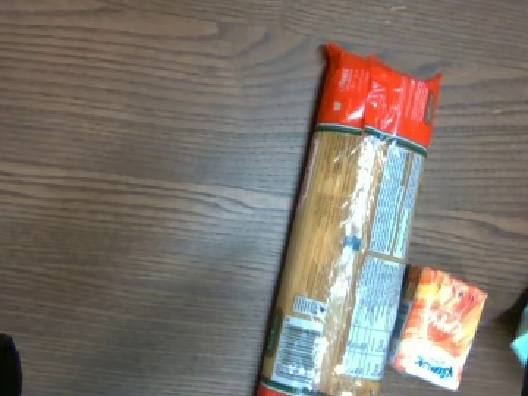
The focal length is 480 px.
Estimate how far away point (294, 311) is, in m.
0.321
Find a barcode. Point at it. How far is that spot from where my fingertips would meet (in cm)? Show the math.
Where the fingertips would meet: pixel (260, 362), depth ≈ 9.5 cm
Barcode: pixel (297, 355), depth ≈ 31.6 cm
Forward = object depth - fingertip depth = 31.6 - 9.5 = 22.1 cm
Right of the fingertips ≈ 2.2 cm
Down from the fingertips ≈ 7.4 cm
Total distance = √(forward² + right² + down²) = √(22.1² + 2.2² + 7.4²) = 23.4 cm
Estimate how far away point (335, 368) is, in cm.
31.4
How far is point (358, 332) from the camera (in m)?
0.318
